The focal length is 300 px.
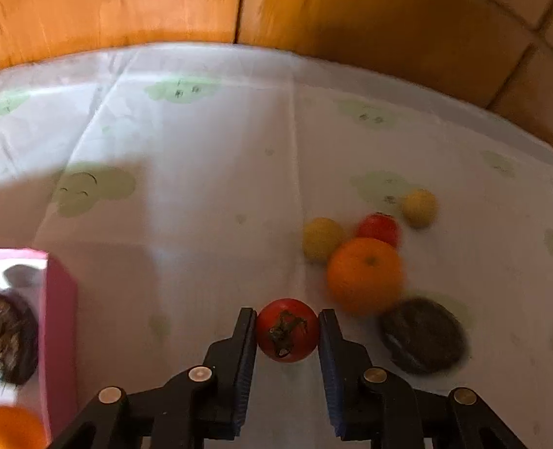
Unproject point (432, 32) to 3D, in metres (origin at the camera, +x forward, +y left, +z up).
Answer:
(0.275, -0.187, 0.239)

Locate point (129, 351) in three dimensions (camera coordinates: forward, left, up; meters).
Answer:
(0.119, 0.069, -0.058)

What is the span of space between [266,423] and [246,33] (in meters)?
0.360

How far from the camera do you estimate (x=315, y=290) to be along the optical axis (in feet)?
0.508

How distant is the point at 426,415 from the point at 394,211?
0.156 metres

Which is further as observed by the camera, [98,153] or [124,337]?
[98,153]

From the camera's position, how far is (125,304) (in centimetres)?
13.0

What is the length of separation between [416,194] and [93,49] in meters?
0.382

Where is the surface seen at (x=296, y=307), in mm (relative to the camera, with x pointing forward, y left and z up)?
(110, -8, -31)

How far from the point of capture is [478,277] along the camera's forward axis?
0.183 metres

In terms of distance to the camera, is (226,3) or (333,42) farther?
(333,42)

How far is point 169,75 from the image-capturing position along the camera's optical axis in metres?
0.239

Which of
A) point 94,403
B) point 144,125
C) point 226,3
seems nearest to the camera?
point 94,403

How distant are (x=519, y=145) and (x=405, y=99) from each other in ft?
0.732

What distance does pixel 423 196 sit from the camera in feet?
0.614

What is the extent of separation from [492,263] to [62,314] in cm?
28.5

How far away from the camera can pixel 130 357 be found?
11.7cm

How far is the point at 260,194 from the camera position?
0.600 ft

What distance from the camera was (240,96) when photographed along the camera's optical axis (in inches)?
9.25

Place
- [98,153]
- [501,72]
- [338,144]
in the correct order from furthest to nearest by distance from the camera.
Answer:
[501,72] → [338,144] → [98,153]

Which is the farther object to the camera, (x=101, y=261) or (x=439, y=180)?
(x=439, y=180)

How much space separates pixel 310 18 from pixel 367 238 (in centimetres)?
27.3

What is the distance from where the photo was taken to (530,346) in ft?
0.516
